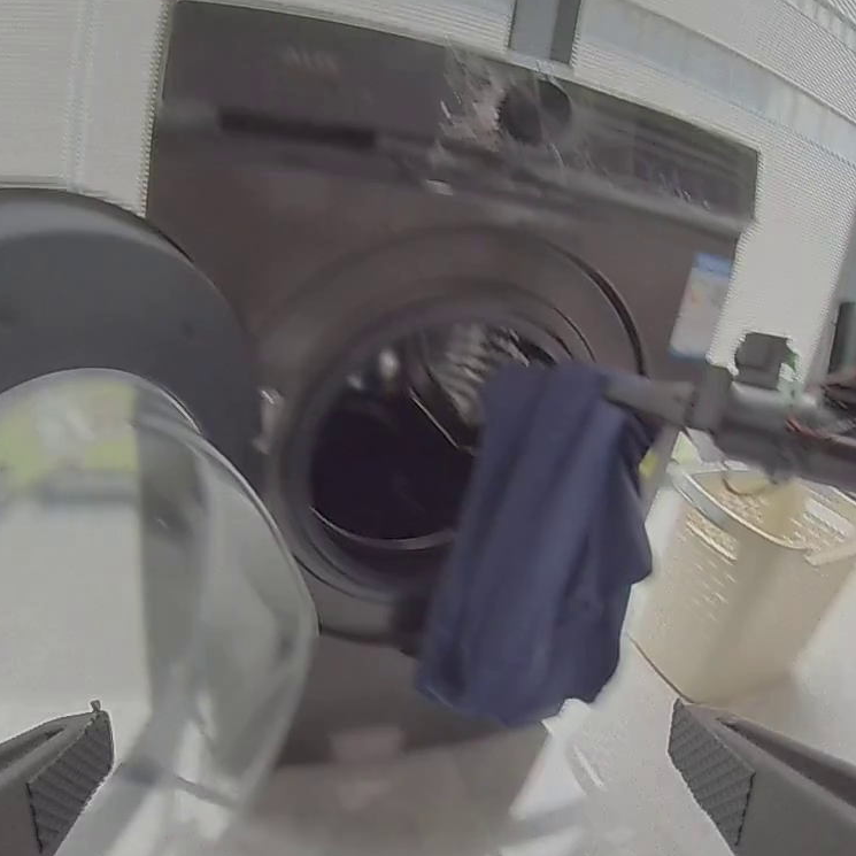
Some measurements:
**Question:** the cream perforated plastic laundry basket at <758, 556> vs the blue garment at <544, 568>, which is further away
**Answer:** the cream perforated plastic laundry basket

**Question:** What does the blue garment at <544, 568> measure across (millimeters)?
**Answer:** 167 millimeters

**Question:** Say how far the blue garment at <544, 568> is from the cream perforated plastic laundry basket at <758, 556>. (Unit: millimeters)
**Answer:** 560 millimeters

